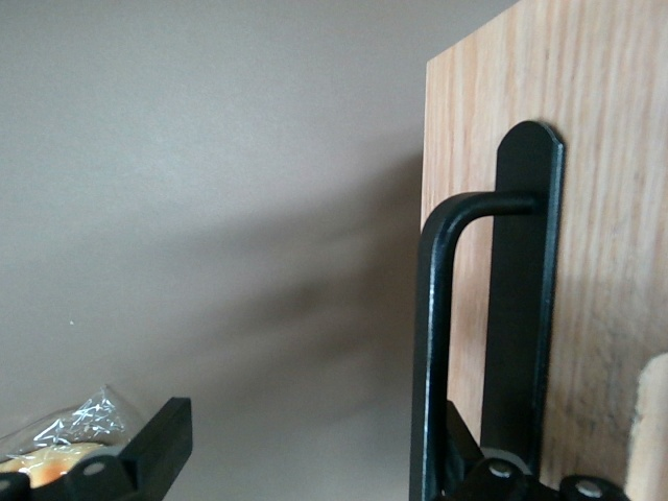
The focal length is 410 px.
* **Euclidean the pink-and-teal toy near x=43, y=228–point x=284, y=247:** Not in frame
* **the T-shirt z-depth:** Not found
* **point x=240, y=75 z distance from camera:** 13.0 in
